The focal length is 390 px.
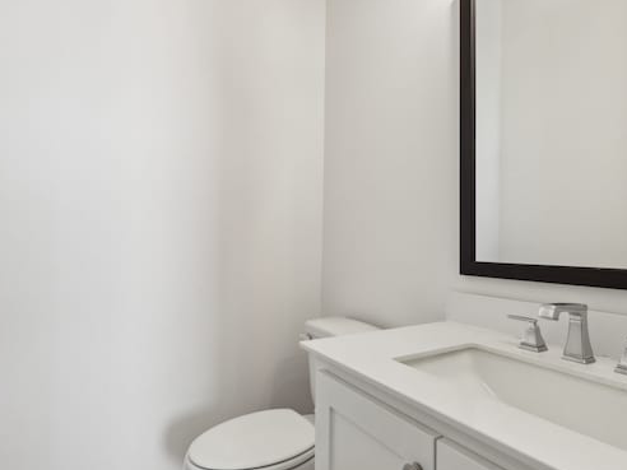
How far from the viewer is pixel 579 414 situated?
0.72 metres

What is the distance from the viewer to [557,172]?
971mm

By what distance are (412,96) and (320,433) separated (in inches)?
44.0

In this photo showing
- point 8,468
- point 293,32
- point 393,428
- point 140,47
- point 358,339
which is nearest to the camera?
point 393,428

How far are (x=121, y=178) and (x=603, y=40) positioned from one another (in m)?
1.46

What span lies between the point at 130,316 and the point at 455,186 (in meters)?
1.21

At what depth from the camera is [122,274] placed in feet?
4.60

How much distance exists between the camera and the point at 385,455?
2.27 feet

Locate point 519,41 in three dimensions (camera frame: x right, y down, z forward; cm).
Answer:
(56, -52, 107)

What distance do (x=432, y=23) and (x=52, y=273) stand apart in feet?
4.93

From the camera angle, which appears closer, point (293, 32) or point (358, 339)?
point (358, 339)

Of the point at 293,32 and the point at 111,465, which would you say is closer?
the point at 111,465

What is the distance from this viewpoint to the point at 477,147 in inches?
44.7

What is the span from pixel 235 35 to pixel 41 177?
0.92m

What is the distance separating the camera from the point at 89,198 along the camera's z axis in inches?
53.3

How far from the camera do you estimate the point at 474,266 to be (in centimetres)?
111

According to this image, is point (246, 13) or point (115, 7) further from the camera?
point (246, 13)

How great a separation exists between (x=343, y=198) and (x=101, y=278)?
1.00 metres

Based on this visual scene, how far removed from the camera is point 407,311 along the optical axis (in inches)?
54.4

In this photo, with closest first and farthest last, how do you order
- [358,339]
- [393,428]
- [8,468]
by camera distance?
[393,428]
[358,339]
[8,468]

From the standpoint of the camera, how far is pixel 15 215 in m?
1.25

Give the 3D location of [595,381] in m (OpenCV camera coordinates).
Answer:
(0.52, 0.27, 0.70)

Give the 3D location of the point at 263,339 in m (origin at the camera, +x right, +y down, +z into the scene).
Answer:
(-0.22, 0.45, 1.67)
